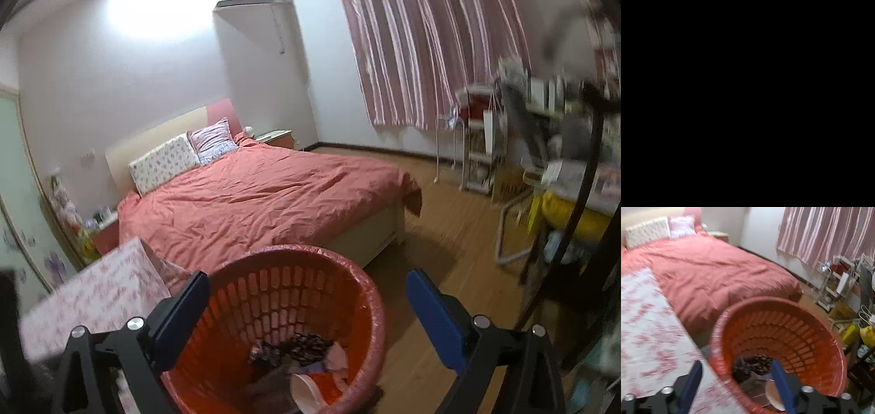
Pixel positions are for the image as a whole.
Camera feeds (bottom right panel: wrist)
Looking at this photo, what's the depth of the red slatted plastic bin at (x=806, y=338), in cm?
~34.5 cm.

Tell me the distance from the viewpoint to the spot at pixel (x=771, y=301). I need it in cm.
~33.1 cm.

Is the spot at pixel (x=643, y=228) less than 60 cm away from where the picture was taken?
No.

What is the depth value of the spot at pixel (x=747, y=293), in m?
~0.794 m.

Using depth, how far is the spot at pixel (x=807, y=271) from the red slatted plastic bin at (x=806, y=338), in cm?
~219.4 cm.

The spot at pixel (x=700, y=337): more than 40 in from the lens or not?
No.

